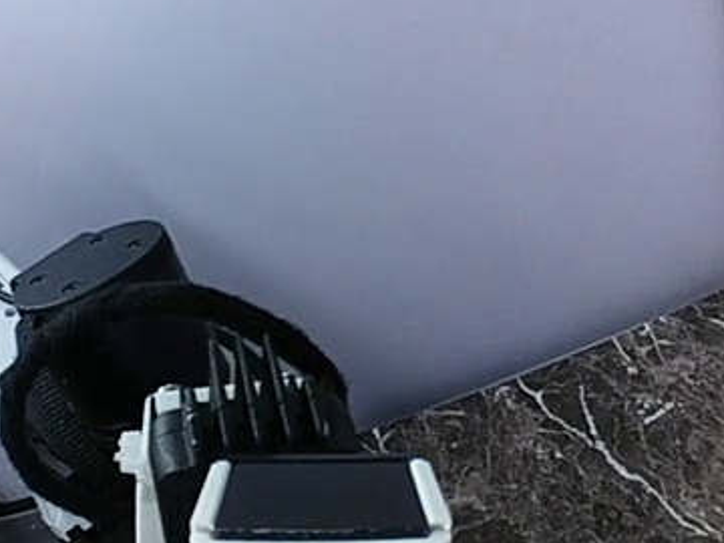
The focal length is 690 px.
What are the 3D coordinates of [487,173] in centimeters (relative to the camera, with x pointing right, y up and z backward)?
(12.5, 9.6, -67.2)

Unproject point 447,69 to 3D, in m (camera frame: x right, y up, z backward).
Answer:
(0.081, 0.187, -0.621)

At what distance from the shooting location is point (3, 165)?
56.4cm

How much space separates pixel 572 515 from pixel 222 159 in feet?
1.44

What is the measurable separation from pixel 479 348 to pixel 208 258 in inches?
12.27

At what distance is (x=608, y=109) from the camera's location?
0.67 metres

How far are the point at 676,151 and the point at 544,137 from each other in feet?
0.58

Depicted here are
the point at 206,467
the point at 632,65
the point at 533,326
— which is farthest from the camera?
the point at 533,326

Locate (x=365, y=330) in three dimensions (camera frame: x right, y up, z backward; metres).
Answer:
(0.003, -0.062, -0.715)

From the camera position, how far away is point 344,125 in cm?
62.1

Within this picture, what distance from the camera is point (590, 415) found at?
64.0cm

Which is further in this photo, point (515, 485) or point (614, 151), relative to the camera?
point (614, 151)

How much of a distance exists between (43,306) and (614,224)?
25.96 inches

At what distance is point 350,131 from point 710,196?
1.464ft

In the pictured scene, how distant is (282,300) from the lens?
68.0cm

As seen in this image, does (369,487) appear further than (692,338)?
No

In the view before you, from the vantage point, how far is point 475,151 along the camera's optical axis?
2.165ft

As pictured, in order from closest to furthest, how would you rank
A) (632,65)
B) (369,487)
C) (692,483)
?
(369,487), (692,483), (632,65)

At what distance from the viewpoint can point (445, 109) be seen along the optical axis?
0.64 meters

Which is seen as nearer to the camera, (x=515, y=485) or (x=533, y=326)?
(x=515, y=485)

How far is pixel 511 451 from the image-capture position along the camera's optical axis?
63.1cm

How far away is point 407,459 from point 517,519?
517mm

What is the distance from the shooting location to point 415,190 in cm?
66.2
